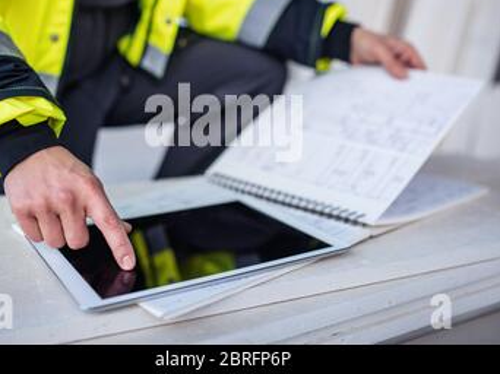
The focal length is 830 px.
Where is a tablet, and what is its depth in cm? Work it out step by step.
Position in the image: (182, 254)
Edges: (59, 275), (342, 249)
Size in pixels = √((342 − 59)² + (275 − 249)²) = 284 px
Actual size ≈ 21.4 cm
Distance from the camera = focal length × actual size / size in pixels = 830 × 21.4 / 284 = 62.5 cm
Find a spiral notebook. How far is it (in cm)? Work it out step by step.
Position in the image: (344, 140)
Edges: (218, 184), (481, 85)
Size in pixels = √((481 − 218)² + (184 − 85)²) = 281 px
Actual size ≈ 26.9 cm
Distance from the camera = focal length × actual size / size in pixels = 830 × 26.9 / 281 = 79.5 cm
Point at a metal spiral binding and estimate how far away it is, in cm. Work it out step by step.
Position in the image: (290, 200)
Edges: (211, 177), (364, 225)
Size in pixels = √((364 − 211)² + (225 − 177)²) = 160 px
Actual size ≈ 14.4 cm
Distance from the camera = focal length × actual size / size in pixels = 830 × 14.4 / 160 = 74.7 cm
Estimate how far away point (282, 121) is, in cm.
86.6
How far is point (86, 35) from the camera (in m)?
0.91
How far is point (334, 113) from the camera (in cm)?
84.4
